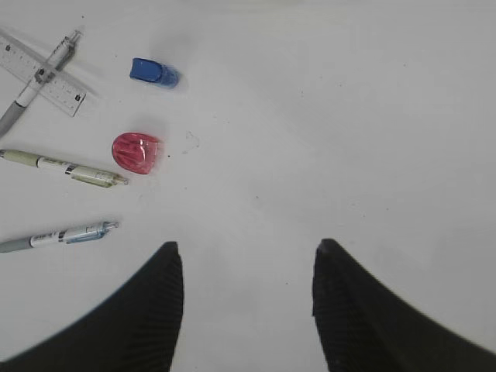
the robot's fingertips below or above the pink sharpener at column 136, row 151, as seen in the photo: below
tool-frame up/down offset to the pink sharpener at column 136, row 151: down 6 centimeters
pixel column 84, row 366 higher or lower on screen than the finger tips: lower
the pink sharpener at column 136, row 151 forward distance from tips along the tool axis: 24 centimeters
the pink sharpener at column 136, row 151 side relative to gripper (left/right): left
